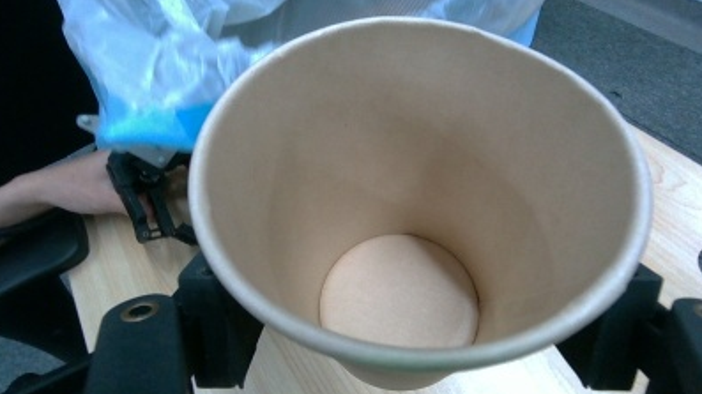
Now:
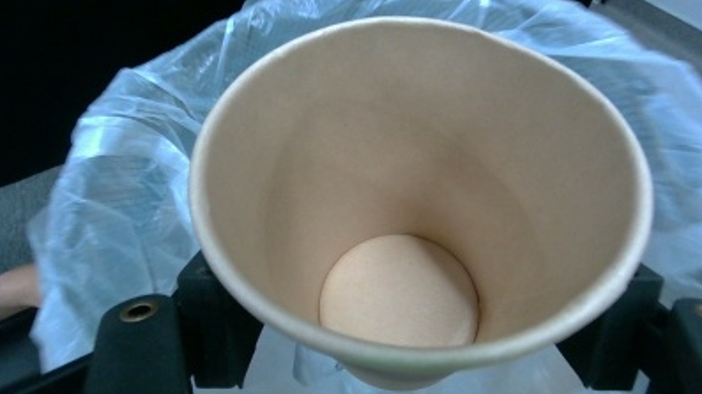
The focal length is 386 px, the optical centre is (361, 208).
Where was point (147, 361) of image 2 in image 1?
on the gripper
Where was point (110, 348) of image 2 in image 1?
on the gripper
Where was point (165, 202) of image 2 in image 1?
[154, 6]
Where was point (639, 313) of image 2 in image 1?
on the gripper
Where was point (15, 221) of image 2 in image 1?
hidden
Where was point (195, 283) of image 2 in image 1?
on the gripper
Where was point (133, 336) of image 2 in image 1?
on the gripper
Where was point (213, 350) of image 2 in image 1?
on the gripper
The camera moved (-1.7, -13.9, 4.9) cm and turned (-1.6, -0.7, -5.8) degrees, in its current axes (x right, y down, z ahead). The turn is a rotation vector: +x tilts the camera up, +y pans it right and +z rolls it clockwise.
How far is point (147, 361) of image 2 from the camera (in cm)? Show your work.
Same point in image 1: it moves with the camera, so can't triangulate
Depth: about 5.6 cm
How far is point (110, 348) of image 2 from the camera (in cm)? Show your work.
Same point in image 1: it moves with the camera, so can't triangulate
Depth: about 5.8 cm
